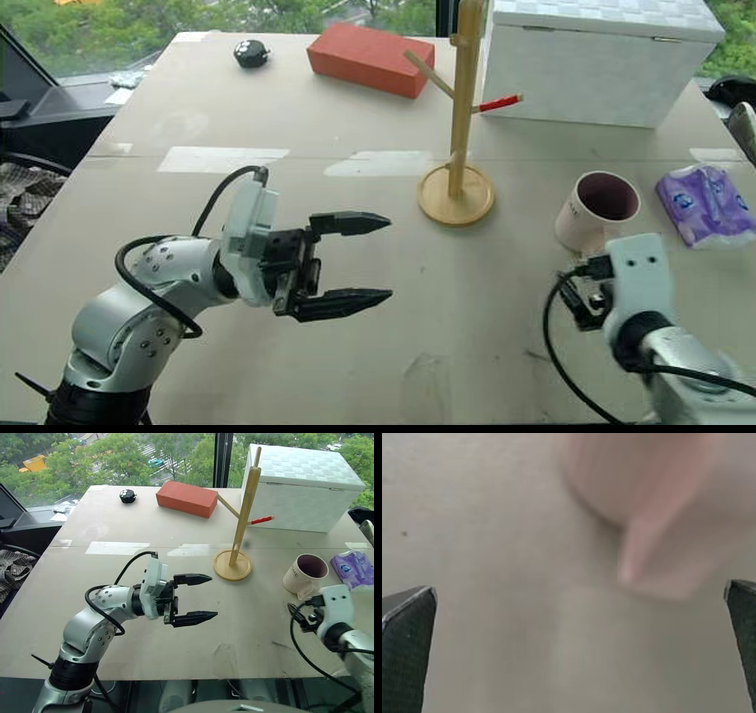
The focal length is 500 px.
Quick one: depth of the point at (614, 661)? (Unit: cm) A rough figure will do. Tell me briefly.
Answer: Approximately 15 centimetres.
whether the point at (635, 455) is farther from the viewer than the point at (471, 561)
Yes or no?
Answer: no
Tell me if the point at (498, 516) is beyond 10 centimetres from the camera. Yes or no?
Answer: yes
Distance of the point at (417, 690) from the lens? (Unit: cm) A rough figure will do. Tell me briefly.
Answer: 9 centimetres.
